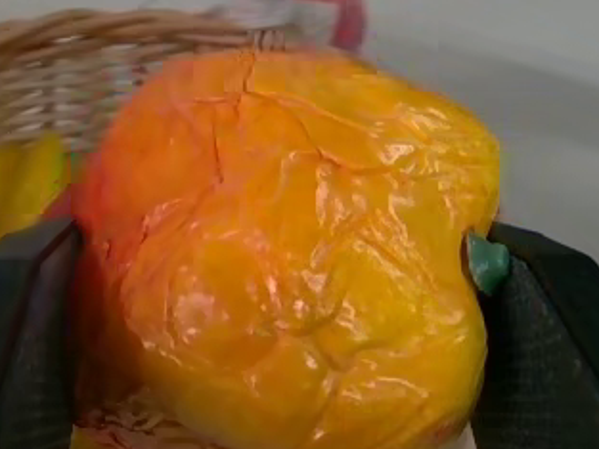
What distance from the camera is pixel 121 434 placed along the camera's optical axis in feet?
0.286

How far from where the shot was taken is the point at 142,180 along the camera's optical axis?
85 millimetres

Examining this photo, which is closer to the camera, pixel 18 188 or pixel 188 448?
pixel 188 448

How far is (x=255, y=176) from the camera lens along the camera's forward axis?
8.1cm

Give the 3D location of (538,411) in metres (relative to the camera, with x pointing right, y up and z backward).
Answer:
(0.023, -0.018, -0.079)

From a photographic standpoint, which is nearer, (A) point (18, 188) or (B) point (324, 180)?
(B) point (324, 180)

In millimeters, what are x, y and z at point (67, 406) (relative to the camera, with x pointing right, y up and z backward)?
(-27, -21, -87)

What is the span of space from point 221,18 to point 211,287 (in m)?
0.200

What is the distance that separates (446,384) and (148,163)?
0.131 feet

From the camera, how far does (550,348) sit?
0.078 metres

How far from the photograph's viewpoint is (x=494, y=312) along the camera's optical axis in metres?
0.090

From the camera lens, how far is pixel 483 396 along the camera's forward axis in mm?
92

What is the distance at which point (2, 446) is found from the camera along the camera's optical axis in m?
0.063

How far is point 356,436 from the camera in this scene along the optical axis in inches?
3.04

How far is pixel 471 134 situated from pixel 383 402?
35 mm

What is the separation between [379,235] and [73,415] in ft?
0.139

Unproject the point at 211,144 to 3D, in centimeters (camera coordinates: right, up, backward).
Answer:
(-1.0, 0.9, -8.4)

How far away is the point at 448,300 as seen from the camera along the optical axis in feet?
0.267

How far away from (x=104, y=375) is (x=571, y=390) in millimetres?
47

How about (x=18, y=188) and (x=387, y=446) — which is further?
(x=18, y=188)
